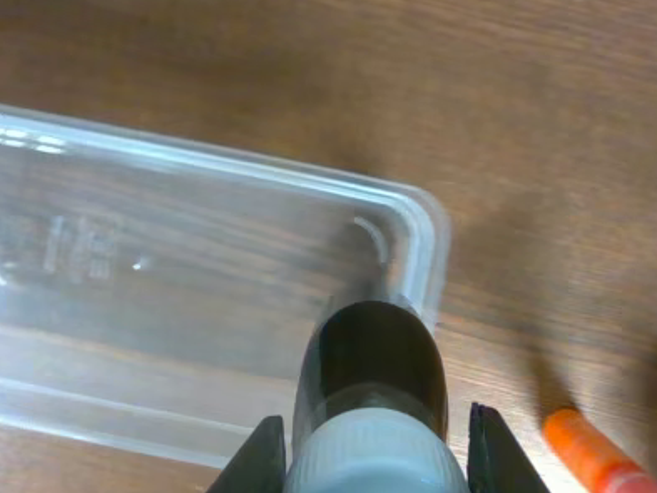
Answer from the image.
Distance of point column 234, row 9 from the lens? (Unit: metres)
0.325
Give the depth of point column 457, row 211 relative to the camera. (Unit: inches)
12.6
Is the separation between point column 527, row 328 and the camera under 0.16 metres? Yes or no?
No
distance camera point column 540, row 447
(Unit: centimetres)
32.3
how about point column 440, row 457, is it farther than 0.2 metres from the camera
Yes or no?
No
